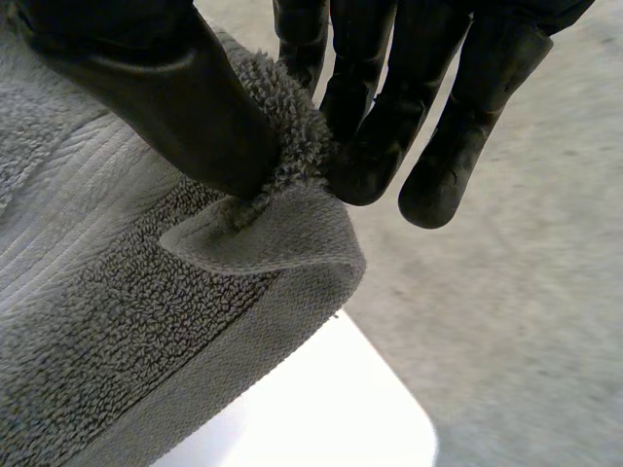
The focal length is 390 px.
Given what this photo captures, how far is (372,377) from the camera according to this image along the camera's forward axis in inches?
25.53

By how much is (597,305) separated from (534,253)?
11.0cm

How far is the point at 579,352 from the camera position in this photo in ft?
1.872

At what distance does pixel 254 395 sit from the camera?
452 millimetres

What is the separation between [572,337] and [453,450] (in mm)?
296

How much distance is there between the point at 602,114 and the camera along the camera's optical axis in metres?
0.512

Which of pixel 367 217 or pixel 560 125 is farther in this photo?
pixel 367 217

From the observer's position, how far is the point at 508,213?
582 mm

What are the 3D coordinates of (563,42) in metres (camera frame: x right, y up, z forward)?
(0.348, 0.256, 0.517)

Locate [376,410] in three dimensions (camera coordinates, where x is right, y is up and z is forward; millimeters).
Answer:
(107, -282, 599)

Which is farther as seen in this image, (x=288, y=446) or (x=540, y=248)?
(x=540, y=248)

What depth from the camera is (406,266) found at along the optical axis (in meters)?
0.666

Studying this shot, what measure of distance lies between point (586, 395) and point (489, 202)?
0.326m

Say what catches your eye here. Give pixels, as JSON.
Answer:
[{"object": "hem", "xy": [264, 234]}]

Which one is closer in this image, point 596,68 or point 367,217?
point 596,68

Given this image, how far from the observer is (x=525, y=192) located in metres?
0.567

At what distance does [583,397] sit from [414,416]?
0.259 metres

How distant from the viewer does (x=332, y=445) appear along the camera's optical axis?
0.488 meters
